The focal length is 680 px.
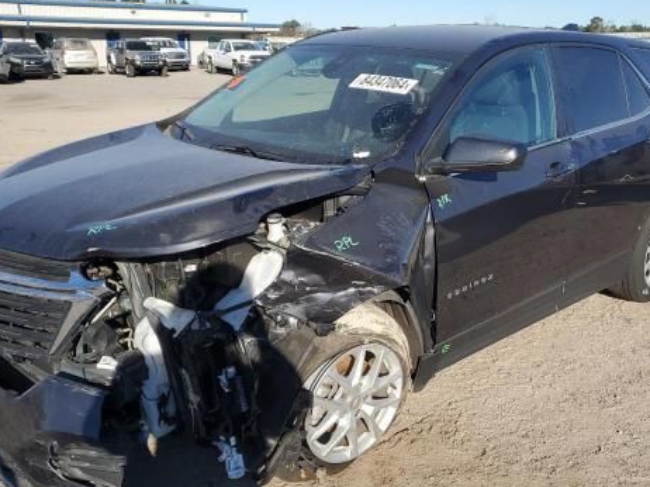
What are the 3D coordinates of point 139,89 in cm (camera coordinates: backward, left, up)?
(-2606, 704, 586)

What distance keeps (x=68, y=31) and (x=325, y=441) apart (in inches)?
2017

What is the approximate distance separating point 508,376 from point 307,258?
1737mm

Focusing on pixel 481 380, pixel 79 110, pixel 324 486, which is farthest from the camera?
pixel 79 110

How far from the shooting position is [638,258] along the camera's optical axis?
439cm

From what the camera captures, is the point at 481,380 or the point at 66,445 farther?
the point at 481,380

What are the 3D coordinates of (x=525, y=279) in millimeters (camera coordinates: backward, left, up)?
(-3483, -1038, -186)

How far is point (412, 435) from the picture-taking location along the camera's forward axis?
323 centimetres

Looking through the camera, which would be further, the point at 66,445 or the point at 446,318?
the point at 446,318

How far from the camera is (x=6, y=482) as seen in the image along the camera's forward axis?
247 centimetres

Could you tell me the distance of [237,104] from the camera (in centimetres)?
398

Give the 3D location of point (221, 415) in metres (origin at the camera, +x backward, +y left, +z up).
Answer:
(-2.47, 0.38, -0.63)

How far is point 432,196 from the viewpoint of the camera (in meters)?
2.93

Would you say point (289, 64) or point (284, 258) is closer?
point (284, 258)

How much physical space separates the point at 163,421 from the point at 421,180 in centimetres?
144

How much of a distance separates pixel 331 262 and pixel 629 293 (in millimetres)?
2838

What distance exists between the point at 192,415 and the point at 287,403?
0.35 meters

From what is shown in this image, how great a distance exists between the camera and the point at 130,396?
2438 mm

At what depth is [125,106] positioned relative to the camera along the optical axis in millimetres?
19262

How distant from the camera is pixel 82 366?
247 cm

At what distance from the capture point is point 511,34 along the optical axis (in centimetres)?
368

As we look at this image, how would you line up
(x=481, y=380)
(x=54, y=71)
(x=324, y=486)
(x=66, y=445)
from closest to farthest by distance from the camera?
(x=66, y=445) < (x=324, y=486) < (x=481, y=380) < (x=54, y=71)

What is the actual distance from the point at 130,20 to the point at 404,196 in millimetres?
50928
